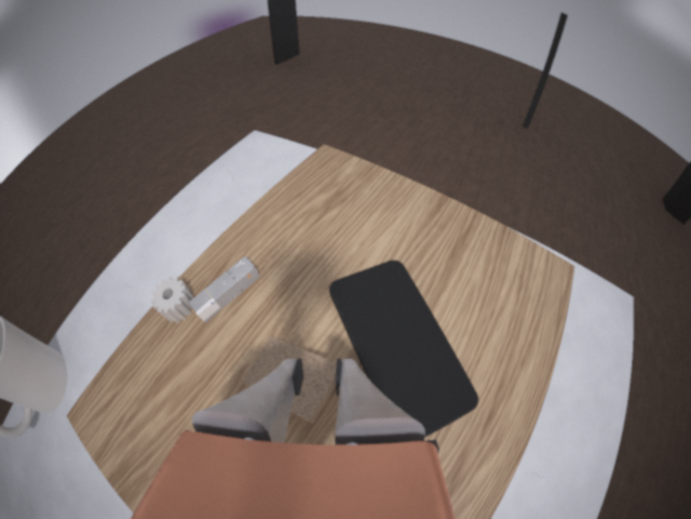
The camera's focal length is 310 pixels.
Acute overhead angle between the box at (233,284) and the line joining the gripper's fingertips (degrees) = 47
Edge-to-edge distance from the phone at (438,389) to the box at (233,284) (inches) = 2.6
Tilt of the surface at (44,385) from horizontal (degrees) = 90
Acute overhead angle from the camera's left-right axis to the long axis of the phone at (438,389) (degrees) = 67
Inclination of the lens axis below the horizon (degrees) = 56
